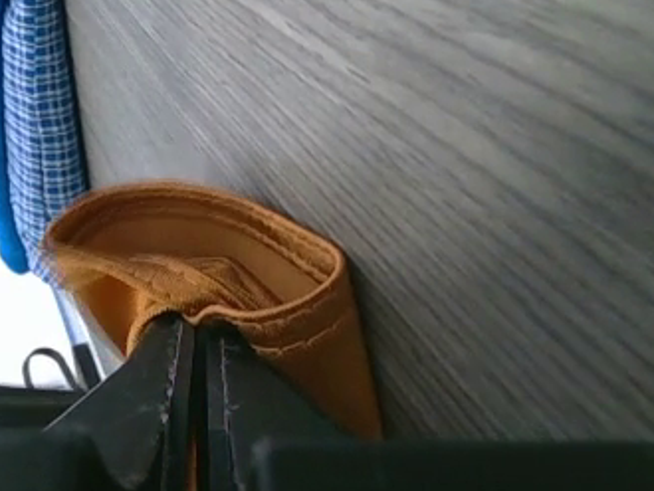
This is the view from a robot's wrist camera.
further back: the spot at [407, 56] or the spot at [54, 123]: the spot at [54, 123]
camera depth of the spot at [490, 193]: 80 mm
the spot at [438, 198] camera distance: 89 mm
the spot at [490, 193] to the spot at [551, 198] straight line: 9 mm
measured depth of the spot at [496, 175]: 79 mm
